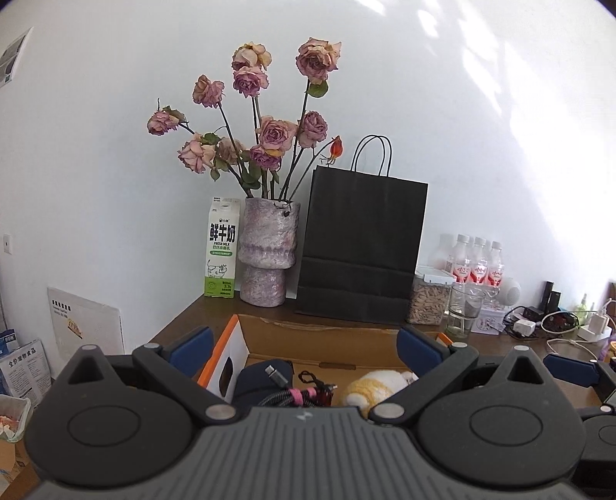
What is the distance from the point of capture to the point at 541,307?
70.9 centimetres

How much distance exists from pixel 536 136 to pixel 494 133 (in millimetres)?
186

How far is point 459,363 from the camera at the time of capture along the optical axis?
0.263 feet

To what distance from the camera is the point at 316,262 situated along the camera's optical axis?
616 mm

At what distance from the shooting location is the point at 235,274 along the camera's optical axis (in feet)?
2.190

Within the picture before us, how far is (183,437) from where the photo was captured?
4.7 centimetres

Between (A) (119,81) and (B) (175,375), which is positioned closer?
(B) (175,375)

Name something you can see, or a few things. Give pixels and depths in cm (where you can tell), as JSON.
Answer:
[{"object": "dark pouch", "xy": [258, 379], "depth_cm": 29.8}, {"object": "milk carton", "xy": [223, 248], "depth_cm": 63.6}, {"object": "black paper bag", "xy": [362, 246], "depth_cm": 61.0}, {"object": "seed jar", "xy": [429, 296], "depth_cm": 62.1}, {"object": "open cardboard box", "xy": [319, 338], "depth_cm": 41.8}, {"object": "coiled cable", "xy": [285, 392]}]

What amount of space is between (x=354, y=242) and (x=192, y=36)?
765 millimetres

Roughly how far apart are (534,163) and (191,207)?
40.40 inches

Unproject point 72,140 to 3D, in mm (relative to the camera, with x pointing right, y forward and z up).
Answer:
(-802, 686, 401)

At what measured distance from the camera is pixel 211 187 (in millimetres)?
705

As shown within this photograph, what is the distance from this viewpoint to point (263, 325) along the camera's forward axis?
1.351 ft

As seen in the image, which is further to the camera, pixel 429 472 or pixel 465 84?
pixel 465 84

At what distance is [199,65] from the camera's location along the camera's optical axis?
2.096ft

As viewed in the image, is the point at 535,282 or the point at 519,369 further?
the point at 535,282

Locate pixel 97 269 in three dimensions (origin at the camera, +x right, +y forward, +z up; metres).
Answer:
(-0.680, 0.764, -0.039)

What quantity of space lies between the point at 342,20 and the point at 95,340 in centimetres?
132.2
